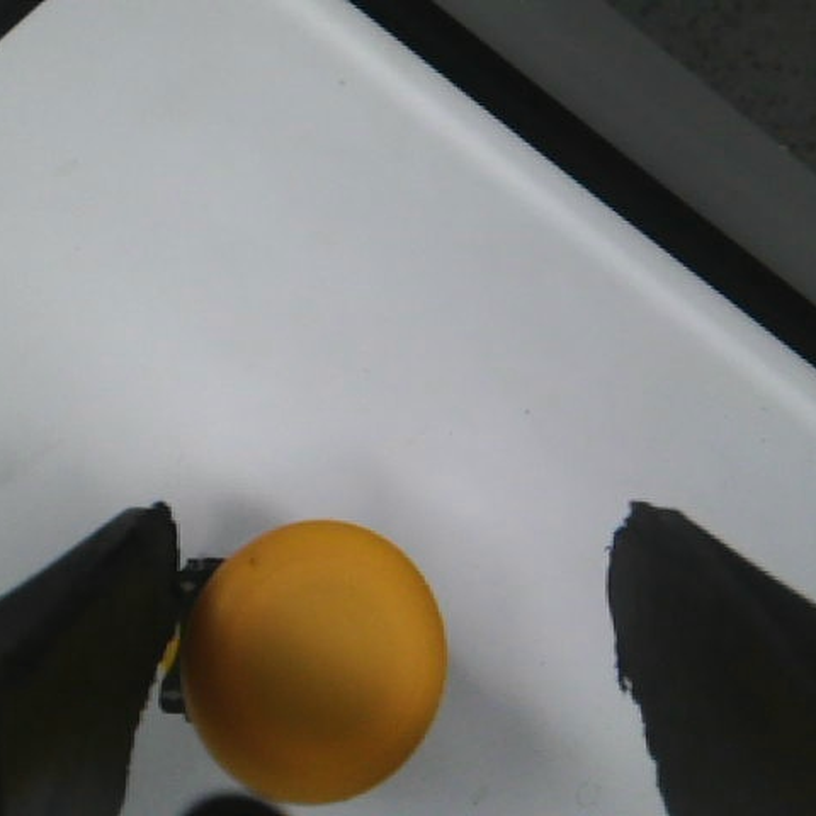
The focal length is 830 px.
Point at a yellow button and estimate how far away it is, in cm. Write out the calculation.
Position in the image: (313, 663)
Endpoints: (203, 737), (428, 587)
Apparent size = sqrt((428 - 203)^2 + (737 - 587)^2) = 270 px
Physical size: about 4.0 cm
Distance from the camera = focal length * physical size / apparent size = 830 * 4.0 / 270 = 12.3 cm
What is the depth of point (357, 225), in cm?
22.5
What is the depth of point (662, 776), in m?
0.103
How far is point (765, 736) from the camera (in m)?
0.080
